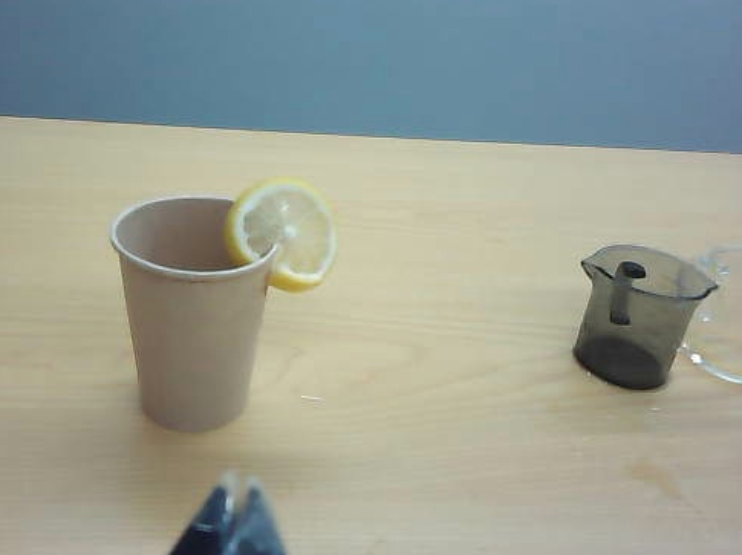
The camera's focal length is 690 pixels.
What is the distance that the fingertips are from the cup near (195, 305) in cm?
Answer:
Around 19.4 cm to the cup near (195, 305).
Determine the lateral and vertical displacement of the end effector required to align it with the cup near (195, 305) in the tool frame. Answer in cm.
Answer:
The gripper should go 3.7 cm left and 8.3 cm down.
